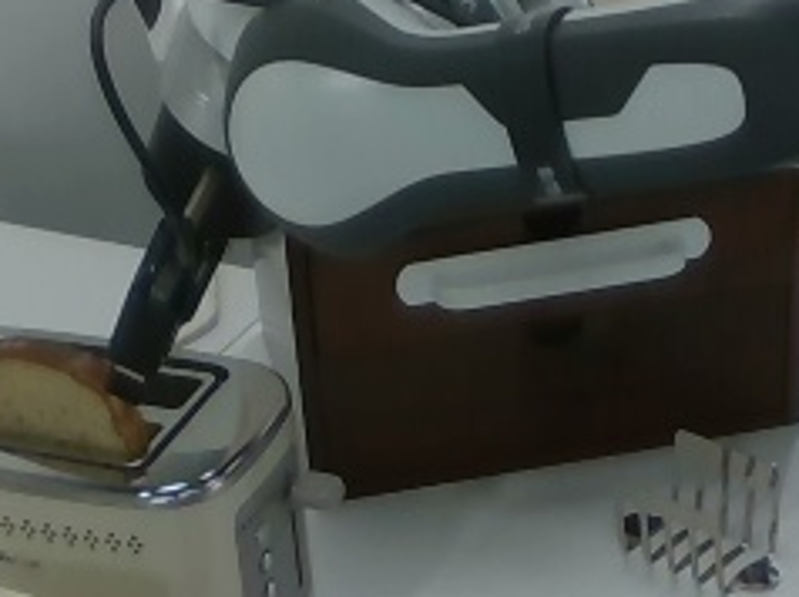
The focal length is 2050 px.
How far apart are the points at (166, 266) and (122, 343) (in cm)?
5.0
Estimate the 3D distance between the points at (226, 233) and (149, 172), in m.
0.05
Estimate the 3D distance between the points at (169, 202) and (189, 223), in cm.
1.3
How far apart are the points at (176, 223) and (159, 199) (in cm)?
1.4
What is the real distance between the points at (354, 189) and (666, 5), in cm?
13.9
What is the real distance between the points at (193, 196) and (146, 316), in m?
0.06
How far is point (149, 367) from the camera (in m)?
1.00
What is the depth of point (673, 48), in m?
0.70
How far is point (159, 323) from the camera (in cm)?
97.3
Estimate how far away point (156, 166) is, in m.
0.96
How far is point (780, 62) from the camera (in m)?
0.68
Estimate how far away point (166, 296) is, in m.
0.96
